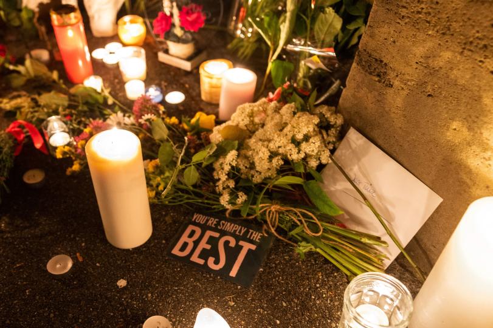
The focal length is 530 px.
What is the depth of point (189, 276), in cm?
64.8
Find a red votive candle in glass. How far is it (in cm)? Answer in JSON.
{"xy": [72, 42], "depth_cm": 89.2}
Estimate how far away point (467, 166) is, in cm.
55.5
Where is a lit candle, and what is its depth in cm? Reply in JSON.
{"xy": [120, 186], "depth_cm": 59.0}
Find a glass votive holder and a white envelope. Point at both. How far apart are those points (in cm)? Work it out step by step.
Glass votive holder: at (374, 314), depth ≈ 57.3 cm
White envelope: at (379, 191), depth ≈ 63.9 cm
Offset across the image ≈ 13.8 cm
Depth offset = 63.9 - 57.3 = 6.6 cm
Total distance = √(offset across the image² + depth offset²) = √(13.8² + 6.6²) = 15.3 cm
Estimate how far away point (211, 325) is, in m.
0.536
